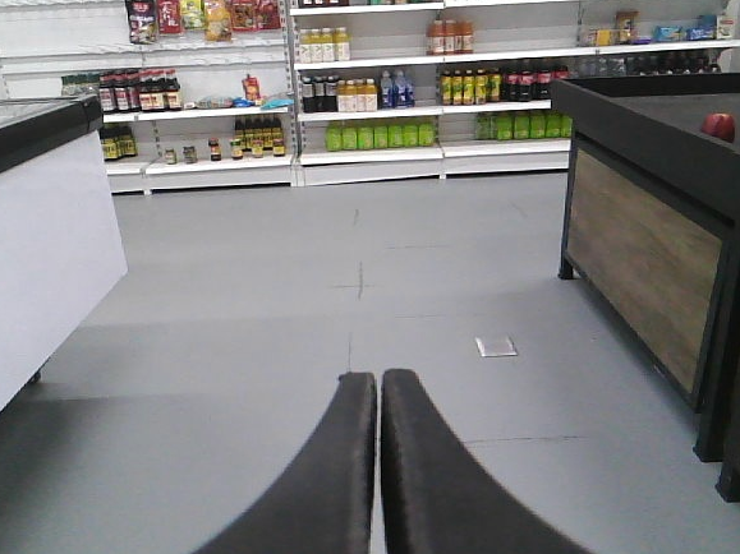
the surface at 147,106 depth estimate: 390.5 cm
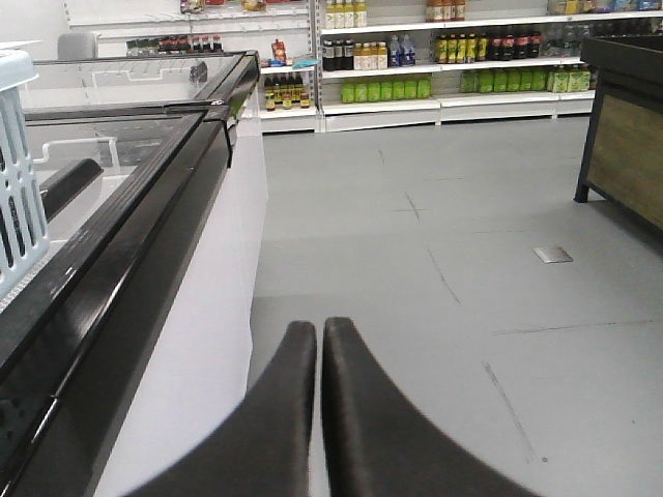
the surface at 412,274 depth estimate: 198.6 cm
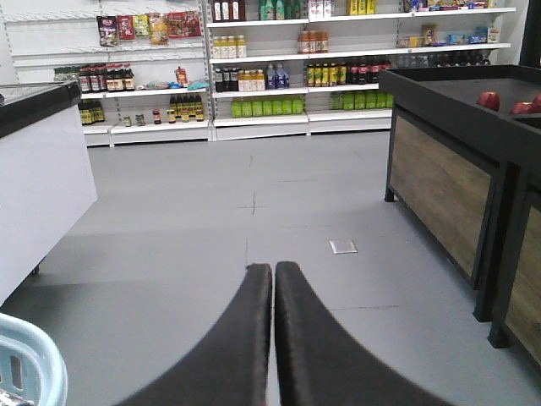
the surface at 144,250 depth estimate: 211.4 cm
